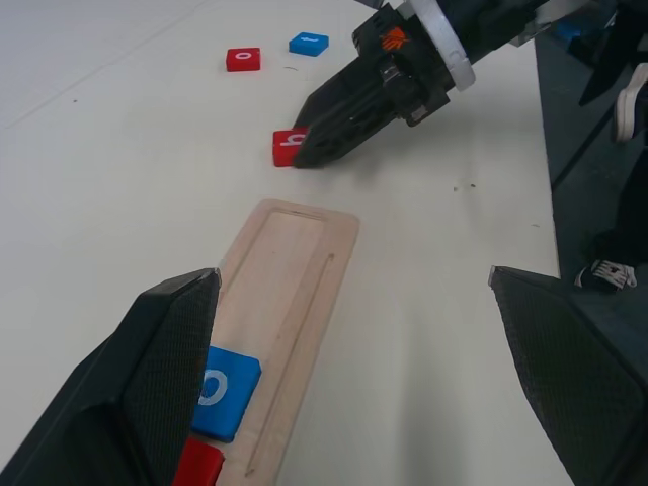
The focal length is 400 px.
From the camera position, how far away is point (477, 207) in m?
0.239

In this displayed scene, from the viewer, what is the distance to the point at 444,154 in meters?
0.274

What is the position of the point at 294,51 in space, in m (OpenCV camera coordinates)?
(-0.034, -0.192, 0.397)

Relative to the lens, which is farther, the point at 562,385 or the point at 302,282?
the point at 302,282

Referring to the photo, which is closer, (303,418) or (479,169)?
(303,418)

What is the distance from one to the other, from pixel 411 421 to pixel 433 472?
0.019 meters

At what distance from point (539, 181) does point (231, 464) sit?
23.4 cm

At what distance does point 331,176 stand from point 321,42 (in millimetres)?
206

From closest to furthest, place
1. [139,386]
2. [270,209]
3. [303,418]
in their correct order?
[139,386] < [303,418] < [270,209]

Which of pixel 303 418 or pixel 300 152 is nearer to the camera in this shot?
pixel 303 418

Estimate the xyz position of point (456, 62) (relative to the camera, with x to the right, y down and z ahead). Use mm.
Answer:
(64, -92, 202)

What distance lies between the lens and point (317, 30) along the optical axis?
0.436 m

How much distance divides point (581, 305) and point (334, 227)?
0.160 metres

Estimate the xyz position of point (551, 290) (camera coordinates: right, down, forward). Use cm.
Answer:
(4.3, 0.9, 7.8)

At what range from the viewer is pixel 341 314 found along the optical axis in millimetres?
186

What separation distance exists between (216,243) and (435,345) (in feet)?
0.405

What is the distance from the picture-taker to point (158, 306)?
7.3cm

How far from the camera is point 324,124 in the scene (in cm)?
23.9

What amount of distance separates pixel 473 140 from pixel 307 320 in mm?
188

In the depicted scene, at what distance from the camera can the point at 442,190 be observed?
0.249m

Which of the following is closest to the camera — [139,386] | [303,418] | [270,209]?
[139,386]

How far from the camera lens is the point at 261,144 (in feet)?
0.923

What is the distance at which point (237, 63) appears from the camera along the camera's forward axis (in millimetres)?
362
